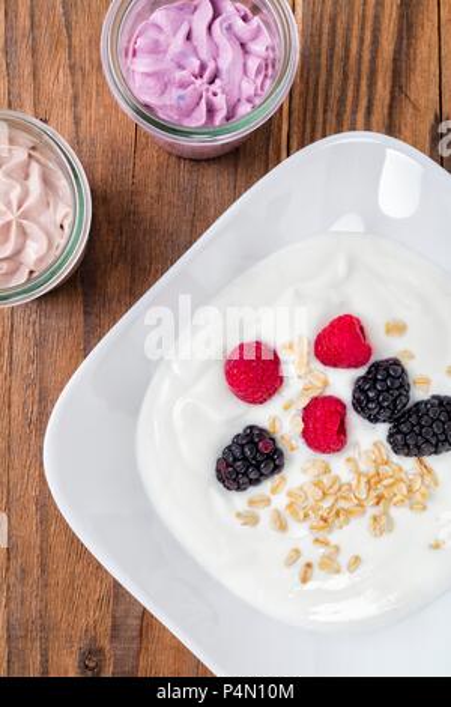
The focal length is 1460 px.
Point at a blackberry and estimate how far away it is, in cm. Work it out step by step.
Pixel: (250, 459)
Edges: (220, 482), (274, 441)
Apparent size = sqrt((274 - 220)**2 + (482 - 441)**2) = 68 px
Real size ~ 2.4 cm
Depth = focal length * real size / apparent size = 1460 * 2.4 / 68 = 51.5 cm
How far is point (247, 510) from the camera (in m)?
0.526
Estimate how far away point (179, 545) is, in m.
0.530
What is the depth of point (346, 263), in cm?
52.1
